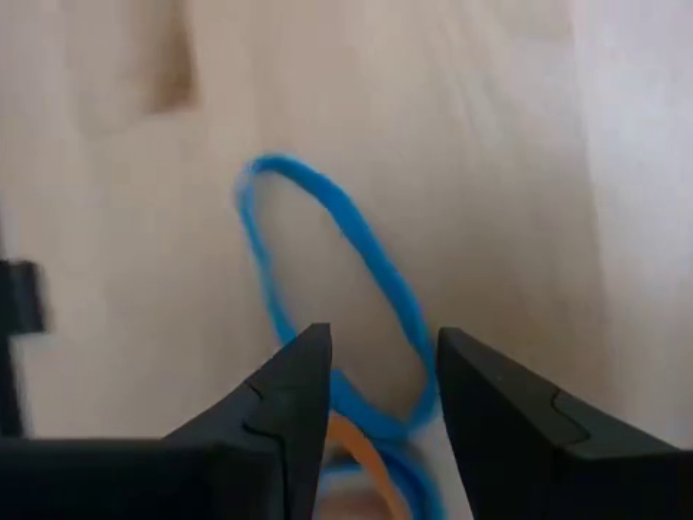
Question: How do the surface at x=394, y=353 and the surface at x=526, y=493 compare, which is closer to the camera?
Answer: The surface at x=526, y=493

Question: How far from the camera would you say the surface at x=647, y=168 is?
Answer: Around 0.095 m

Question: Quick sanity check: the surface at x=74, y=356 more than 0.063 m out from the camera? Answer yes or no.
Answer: Yes

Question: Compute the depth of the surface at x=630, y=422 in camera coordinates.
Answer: Around 0.099 m

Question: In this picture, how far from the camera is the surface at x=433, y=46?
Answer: Around 0.108 m

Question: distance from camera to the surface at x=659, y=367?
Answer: Around 0.096 m

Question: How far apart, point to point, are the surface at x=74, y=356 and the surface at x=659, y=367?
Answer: Around 0.166 m

